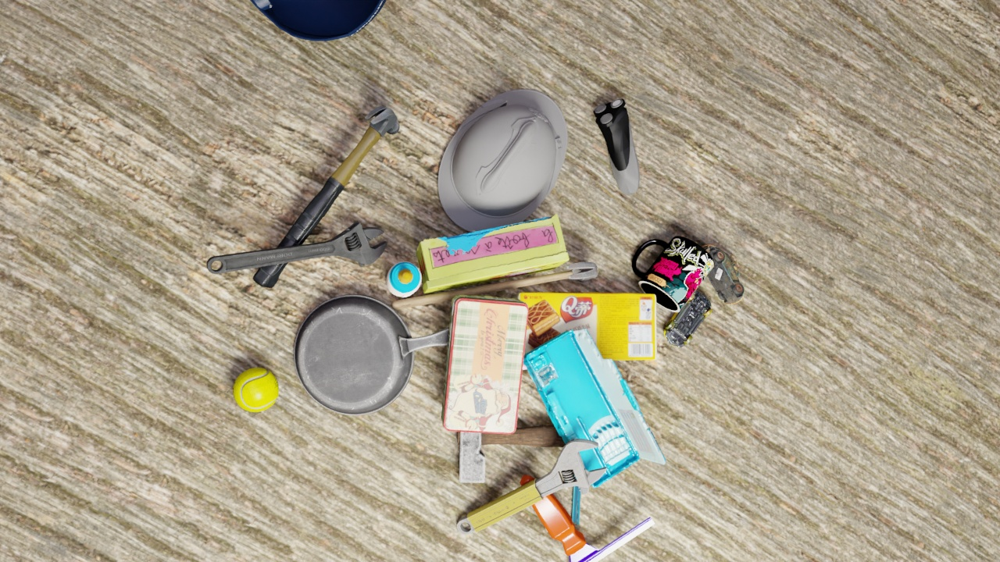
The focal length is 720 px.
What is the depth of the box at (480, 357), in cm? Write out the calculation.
Edges: (490, 299), (479, 432)
Actual span ≈ 20.1 cm
Span in pixels = sqrt((490 - 479)^2 + (432 - 299)^2) = 133 px
Distance from the camera = focal length * actual span / span in pixels = 720 * 20.1 / 133 = 108.8 cm
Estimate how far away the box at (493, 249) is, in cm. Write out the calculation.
Edges: (419, 268), (564, 239)
Actual span ≈ 23.0 cm
Span in pixels = sqrt((564 - 419)^2 + (268 - 239)^2) = 148 px
Distance from the camera = focal length * actual span / span in pixels = 720 * 23.0 / 148 = 111.9 cm
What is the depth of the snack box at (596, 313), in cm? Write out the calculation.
Edges: (527, 325), (656, 327)
Actual span ≈ 20.9 cm
Span in pixels = sqrt((656 - 527)^2 + (327 - 325)^2) = 129 px
Distance from the camera = focal length * actual span / span in pixels = 720 * 20.9 / 129 = 116.7 cm
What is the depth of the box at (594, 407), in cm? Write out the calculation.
Edges: (556, 336), (623, 469)
Actual span ≈ 21.9 cm
Span in pixels = sqrt((623 - 556)^2 + (469 - 336)^2) = 149 px
Distance from the camera = focal length * actual span / span in pixels = 720 * 21.9 / 149 = 105.8 cm
